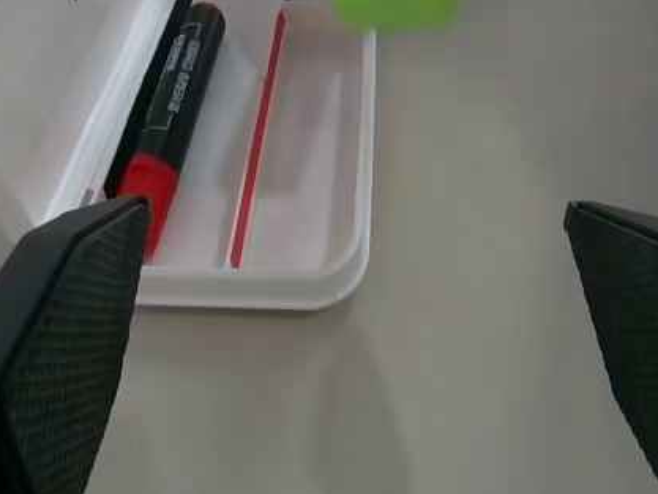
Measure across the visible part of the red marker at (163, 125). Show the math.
Physical span ≈ 1.8 cm
Opposite edges: (146, 119), (191, 135)
Span in pixels = sqrt((191 - 146)^2 + (135 - 119)^2) = 48 px
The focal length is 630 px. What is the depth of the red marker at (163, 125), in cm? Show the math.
Depth = focal length * physical span / span in pixels = 630 * 1.8 / 48 = 23.6 cm
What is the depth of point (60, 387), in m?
0.067
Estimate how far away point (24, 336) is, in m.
0.061
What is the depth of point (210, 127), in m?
0.250
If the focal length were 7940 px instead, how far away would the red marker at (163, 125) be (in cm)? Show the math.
Depth = focal length * physical span / span in pixels = 7940 * 1.8 / 48 = 297.8 cm
